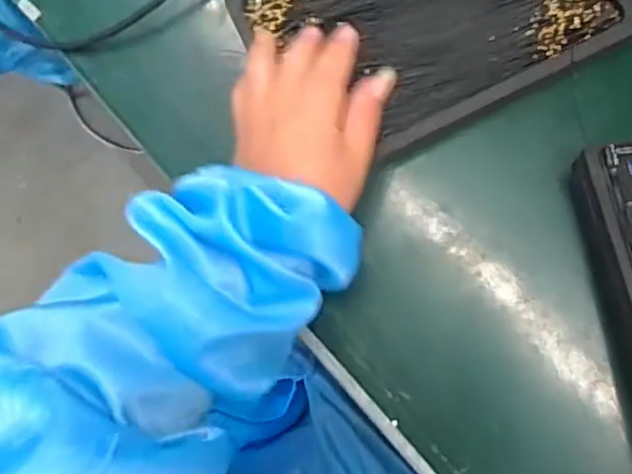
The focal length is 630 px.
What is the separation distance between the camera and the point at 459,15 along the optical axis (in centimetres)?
40.5

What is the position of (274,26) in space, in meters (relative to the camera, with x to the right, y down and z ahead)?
(-0.024, -0.142, 0.418)

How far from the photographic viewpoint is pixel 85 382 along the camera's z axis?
0.310 metres

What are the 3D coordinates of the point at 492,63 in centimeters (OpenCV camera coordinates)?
(11.9, -11.6, 39.3)

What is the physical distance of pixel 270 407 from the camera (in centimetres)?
56.1

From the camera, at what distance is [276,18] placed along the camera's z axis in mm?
419

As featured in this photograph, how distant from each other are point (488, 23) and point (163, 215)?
0.786 ft

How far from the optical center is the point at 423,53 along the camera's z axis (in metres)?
0.408

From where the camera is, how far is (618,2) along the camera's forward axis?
37.8 cm

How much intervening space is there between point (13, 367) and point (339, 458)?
214 mm

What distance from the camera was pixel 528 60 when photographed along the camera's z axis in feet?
1.276

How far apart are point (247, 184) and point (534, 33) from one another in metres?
0.224

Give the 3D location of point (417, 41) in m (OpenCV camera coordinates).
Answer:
(0.072, -0.134, 0.410)

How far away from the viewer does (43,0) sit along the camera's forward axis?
0.484 metres

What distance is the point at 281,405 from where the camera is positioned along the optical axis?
56.2 cm
